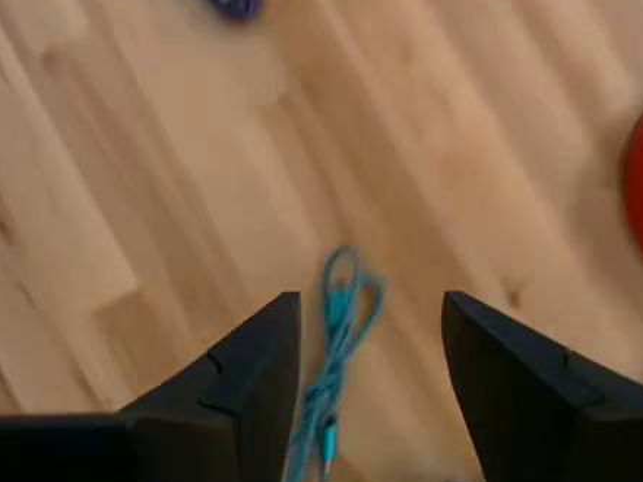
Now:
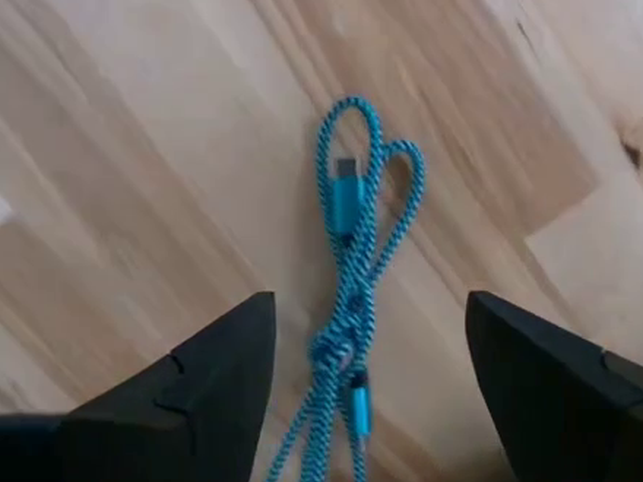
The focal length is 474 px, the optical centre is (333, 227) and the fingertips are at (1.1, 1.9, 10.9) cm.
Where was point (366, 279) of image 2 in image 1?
[343, 354]
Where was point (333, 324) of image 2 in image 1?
[320, 380]
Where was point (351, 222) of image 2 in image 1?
[338, 319]
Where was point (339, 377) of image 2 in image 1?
[319, 417]
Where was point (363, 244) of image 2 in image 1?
[343, 333]
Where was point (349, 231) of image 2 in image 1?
[336, 325]
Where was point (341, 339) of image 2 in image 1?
[323, 390]
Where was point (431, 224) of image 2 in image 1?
[388, 330]
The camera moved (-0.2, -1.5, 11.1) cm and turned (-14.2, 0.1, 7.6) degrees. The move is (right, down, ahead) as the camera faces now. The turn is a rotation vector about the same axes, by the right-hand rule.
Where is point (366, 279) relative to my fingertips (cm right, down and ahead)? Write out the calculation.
Same point in image 1: (343, 354)
Lens distortion: small
With the camera's turn undone = (343, 354) rotated by (14.2, -0.1, -7.6) degrees = (350, 232)
Parallax in y = 232 - 279 = -47 px
Pixels from centre = 232 - 227 = 5 px
Depth = (focal length · move down - pixels from centre · move ahead) / parallax = (474 · (-1.5) - 5 · 11.1) / (-47) = (-711 - 55.5) / (-47) = -766.5 / (-47) = 16.3 cm
Right of the camera = (x - centre x) · depth / focal length = (366 - 333) · 16.3 / 474 = 1.1 cm
Down from the camera = (y - centre y) · depth / focal length = (279 - 227) · 16.3 / 474 = 1.8 cm
From the fingertips = (right, down, depth) - fingertips = (1.1, 1.8, 16.3) - (1.1, 1.9, 10.9) = (0.0, -0.1, 5.4) cm
Would closing now pinch that exact spot? no
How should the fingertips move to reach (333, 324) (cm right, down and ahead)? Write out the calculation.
Same point in image 1: (320, 380)
Lens distortion: small
With the camera's turn undone = (320, 380) rotated by (14.2, -0.1, -7.6) degrees = (332, 258)
Parallax in y = 258 - 324 = -66 px
Pixels from centre = 258 - 227 = 31 px
Depth = (focal length · move down - pixels from centre · move ahead) / parallax = (474 · (-1.5) - 31 · 11.1) / (-66) = (-711 - 344.1) / (-66) = -1055.1 / (-66) = 16.0 cm
Right of the camera = (x - centre x) · depth / focal length = (333 - 333) · 16.0 / 474 = 0.0 cm
Down from the camera = (y - centre y) · depth / focal length = (324 - 227) · 16.0 / 474 = 3.3 cm
From the fingertips = (right, down, depth) - fingertips = (0.0, 3.3, 16.0) - (1.1, 1.9, 10.9) = (-1.1, 1.4, 5.1) cm
Would closing now pinch that exact spot? no
